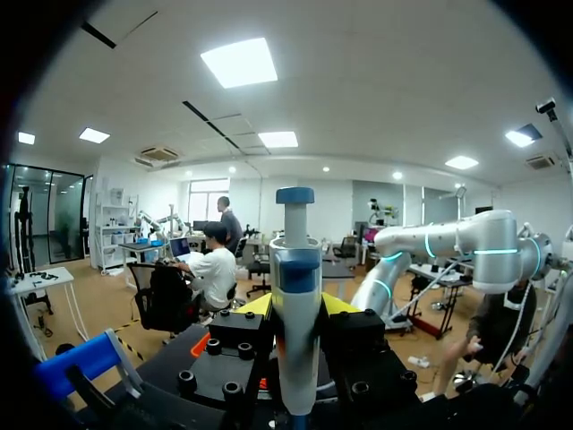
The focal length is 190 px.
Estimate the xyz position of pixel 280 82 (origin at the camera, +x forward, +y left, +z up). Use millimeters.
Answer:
(1561, 151, 1454)

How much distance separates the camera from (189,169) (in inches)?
169.60

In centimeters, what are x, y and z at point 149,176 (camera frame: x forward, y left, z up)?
(409.2, 414.1, 133.4)

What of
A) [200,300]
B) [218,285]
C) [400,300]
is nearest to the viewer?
[200,300]

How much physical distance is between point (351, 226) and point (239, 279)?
3.337 metres

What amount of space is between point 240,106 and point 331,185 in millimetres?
3750

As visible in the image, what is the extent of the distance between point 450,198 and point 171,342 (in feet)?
24.328

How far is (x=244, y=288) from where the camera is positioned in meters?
3.207

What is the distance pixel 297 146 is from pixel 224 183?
3.142 meters

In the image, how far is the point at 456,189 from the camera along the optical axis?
4.530m

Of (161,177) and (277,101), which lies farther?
(161,177)

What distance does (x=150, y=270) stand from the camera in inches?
39.86

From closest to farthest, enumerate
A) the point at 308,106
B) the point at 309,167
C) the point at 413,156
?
the point at 308,106
the point at 413,156
the point at 309,167

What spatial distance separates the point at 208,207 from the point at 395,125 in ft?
17.801

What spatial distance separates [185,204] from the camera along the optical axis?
5.591 meters

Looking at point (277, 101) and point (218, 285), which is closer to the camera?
point (218, 285)

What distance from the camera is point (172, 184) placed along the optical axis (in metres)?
5.153

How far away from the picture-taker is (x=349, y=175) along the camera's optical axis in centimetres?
479.1

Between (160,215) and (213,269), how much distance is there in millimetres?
4584

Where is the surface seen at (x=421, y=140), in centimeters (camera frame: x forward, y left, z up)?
(236.7, -203.9, 135.8)

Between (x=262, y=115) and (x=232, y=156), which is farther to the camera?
(x=232, y=156)

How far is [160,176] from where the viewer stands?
15.002ft

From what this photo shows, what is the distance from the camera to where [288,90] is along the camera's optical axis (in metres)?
1.707
